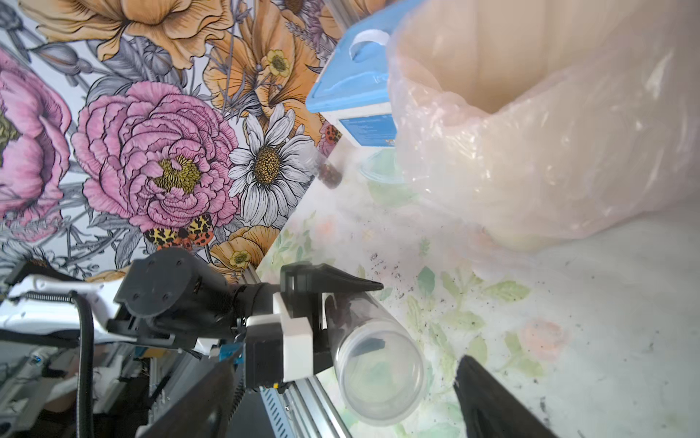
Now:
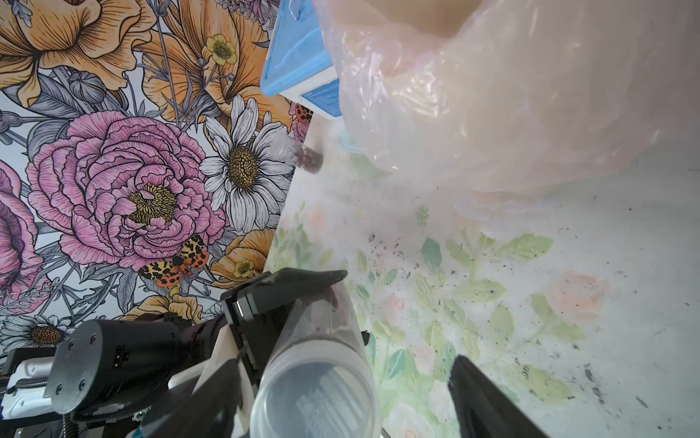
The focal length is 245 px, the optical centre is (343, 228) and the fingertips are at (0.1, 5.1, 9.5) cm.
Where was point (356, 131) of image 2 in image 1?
[404, 156]
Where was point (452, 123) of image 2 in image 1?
[482, 167]
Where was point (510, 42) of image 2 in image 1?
[528, 127]
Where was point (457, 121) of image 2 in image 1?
[485, 166]
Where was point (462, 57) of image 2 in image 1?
[497, 127]
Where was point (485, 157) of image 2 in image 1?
[497, 198]
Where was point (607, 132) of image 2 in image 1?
[580, 202]
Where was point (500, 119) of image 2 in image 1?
[513, 173]
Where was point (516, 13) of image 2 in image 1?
[535, 111]
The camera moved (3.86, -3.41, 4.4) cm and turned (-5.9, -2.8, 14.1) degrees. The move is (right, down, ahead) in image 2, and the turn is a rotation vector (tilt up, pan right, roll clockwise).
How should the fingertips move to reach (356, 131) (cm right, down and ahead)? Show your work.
Same point in image 1: (404, 156)
Lens distortion: small
Without the rotation = (404, 156) rotated by (5.9, 2.8, -14.1) degrees = (396, 112)
Parallax in x = 396 - 356 = 40 px
Pixels from centre = 396 - 343 = 53 px
Depth = (focal length × move right - pixels from centre × move ahead) / parallax = (245 × 3.86 - 53 × 4.4) / 40 = (945.7 - 233.2) / 40 = 712.5 / 40 = 17.8 cm
Right of the camera ≈ 0.9 cm
Down from the camera ≈ -6.6 cm
From the fingertips = (right, down, depth) - fingertips = (0.9, -6.6, 17.8) - (0.1, 5.1, 9.5) = (0.8, -11.7, 8.3) cm
Between the fingers? no
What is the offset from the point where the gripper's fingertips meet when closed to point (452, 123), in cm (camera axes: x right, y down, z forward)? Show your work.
Same point in image 1: (482, 167)
Lens distortion: small
Without the rotation = (482, 167) rotated by (5.9, 2.8, -14.1) degrees = (480, 101)
Parallax in x = 480 - 452 = 28 px
Pixels from centre = 480 - 343 = 137 px
Depth = (focal length × move right - pixels from centre × move ahead) / parallax = (245 × 3.86 - 137 × 4.4) / 28 = (945.7 - 602.8) / 28 = 342.9 / 28 = 12.2 cm
Right of the camera ≈ 5.5 cm
Down from the camera ≈ -4.9 cm
From the fingertips = (right, down, depth) - fingertips = (5.5, -4.9, 12.2) - (0.1, 5.1, 9.5) = (5.4, -10.0, 2.7) cm
Between the fingers? no
